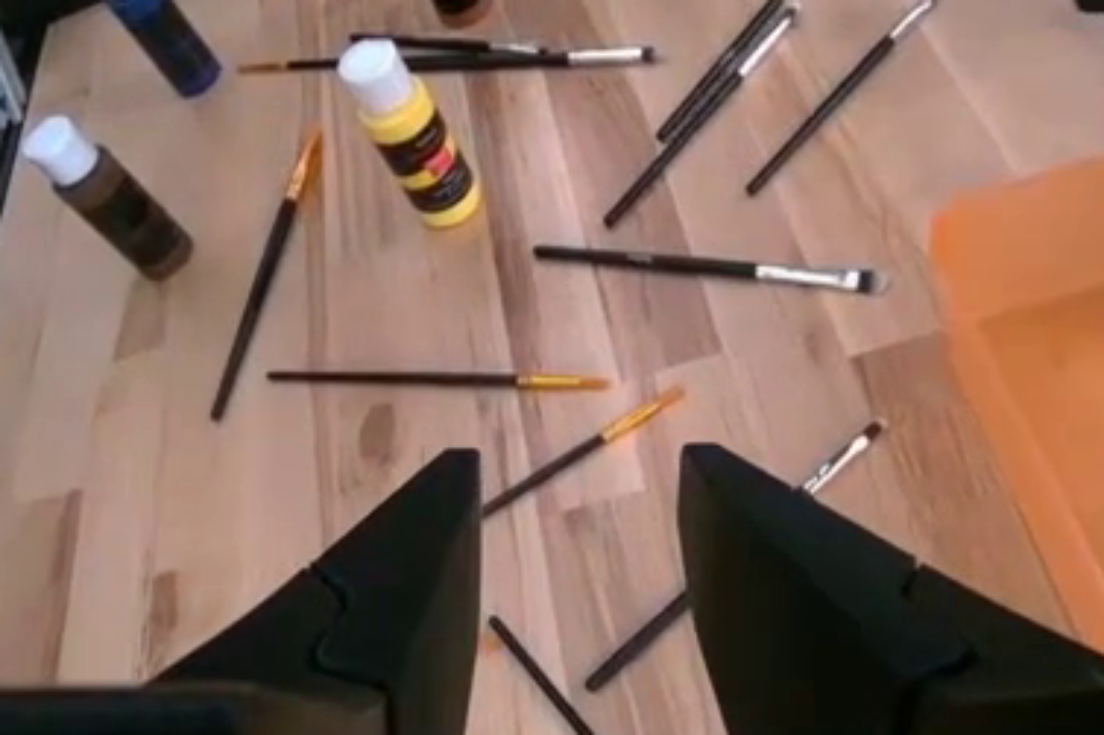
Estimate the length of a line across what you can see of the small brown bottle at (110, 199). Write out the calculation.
True size ≈ 10.1 cm
Endpoints: (37, 126), (178, 267)
Apparent size = √((178 - 37)² + (267 - 126)²) = 199 px
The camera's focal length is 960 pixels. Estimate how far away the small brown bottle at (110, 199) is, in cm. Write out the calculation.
Distance from the camera = focal length × true size / apparent size = 960 × 10.1 / 199 = 48.7 cm
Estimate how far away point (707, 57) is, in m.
0.480
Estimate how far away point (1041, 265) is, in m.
0.337
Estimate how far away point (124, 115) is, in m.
0.621
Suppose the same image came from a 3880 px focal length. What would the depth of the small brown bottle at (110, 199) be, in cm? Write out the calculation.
Distance from the camera = focal length × true size / apparent size = 3880 × 10.1 / 199 = 196.9 cm
